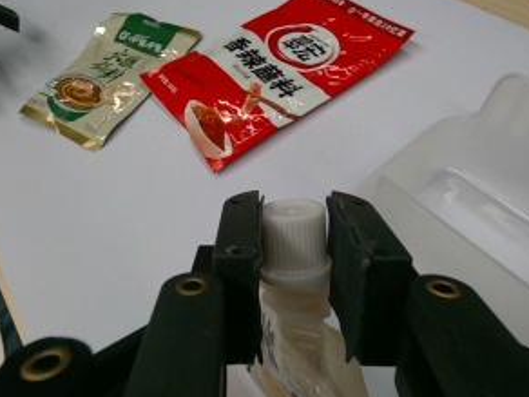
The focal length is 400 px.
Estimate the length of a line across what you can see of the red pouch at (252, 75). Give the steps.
Real span ≈ 22.2 cm
Opposite edges: (180, 122), (361, 7)
Span in the image = √((361 - 180)² + (122 - 7)²) = 214 px
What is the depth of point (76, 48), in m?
0.477
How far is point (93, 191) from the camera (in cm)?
35.0
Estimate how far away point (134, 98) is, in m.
0.402
